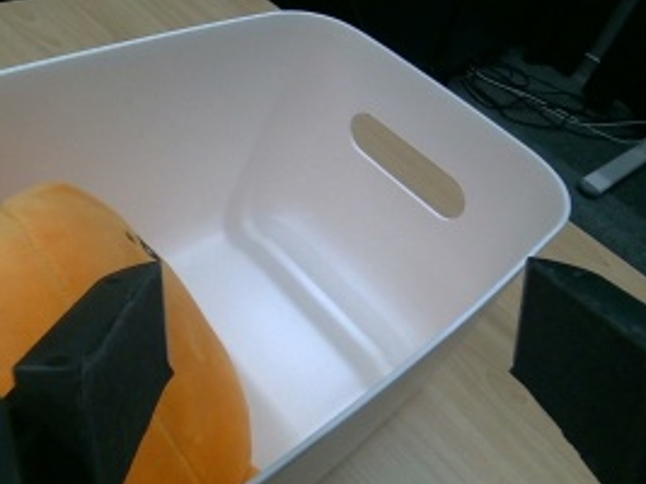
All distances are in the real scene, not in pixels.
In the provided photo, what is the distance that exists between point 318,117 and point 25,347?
21.9 centimetres

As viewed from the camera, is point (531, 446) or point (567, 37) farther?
point (567, 37)

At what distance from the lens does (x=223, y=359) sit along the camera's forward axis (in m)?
0.196

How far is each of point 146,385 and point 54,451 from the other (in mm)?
21

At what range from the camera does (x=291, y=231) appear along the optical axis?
356 millimetres

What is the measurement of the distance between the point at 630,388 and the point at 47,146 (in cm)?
23.4

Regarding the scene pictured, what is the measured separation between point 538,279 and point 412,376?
91 mm

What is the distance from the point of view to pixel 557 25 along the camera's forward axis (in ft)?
6.357

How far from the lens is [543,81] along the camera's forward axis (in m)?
2.004

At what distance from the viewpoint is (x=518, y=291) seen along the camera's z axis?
0.383m

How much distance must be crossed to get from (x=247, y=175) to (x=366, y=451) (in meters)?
0.182

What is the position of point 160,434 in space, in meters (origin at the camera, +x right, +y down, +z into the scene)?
(-0.048, 0.057, 0.153)

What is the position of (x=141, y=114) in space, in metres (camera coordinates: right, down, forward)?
(-0.089, -0.063, 0.256)

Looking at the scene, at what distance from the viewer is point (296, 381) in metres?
0.301

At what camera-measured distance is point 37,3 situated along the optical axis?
0.491 meters

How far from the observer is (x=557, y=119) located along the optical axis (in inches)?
74.02

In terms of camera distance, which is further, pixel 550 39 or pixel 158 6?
pixel 550 39

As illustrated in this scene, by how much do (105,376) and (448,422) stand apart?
0.894ft

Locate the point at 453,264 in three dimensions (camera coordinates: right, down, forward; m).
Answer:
(0.071, 0.013, 0.290)

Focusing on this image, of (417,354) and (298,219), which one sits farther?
(298,219)

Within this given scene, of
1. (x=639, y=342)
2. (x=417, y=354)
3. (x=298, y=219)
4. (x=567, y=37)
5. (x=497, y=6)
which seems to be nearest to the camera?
(x=639, y=342)

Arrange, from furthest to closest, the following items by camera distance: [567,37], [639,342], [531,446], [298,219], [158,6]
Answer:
[567,37], [158,6], [298,219], [531,446], [639,342]

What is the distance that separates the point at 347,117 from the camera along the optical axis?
1.002ft
